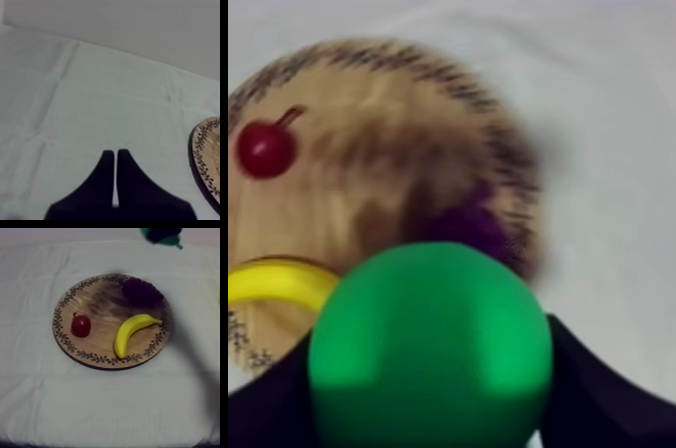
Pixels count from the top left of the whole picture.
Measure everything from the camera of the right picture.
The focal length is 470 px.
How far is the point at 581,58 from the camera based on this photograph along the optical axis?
1.308 ft

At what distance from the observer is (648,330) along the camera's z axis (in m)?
0.384

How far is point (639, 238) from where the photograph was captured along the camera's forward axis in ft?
1.280

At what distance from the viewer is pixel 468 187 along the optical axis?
37.5cm

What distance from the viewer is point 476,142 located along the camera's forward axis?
37.7cm

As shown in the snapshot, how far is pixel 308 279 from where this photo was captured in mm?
325

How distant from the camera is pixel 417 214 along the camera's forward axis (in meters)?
0.372

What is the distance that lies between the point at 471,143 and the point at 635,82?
17.4 centimetres

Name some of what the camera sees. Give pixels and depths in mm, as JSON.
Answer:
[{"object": "wooden board", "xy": [352, 130], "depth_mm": 372}]

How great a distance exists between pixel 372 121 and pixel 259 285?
16.0 centimetres

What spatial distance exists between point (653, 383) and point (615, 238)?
14.1 centimetres

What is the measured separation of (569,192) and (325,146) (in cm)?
20.9

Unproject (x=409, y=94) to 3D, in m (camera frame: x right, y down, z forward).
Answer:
(-0.035, -0.108, 0.377)

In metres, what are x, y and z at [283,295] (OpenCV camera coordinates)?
(-0.124, 0.053, 0.322)

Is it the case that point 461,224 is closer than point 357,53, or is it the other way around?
point 461,224

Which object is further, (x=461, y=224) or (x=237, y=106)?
(x=237, y=106)

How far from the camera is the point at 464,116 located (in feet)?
1.241

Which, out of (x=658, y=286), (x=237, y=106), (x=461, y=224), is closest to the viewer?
(x=461, y=224)
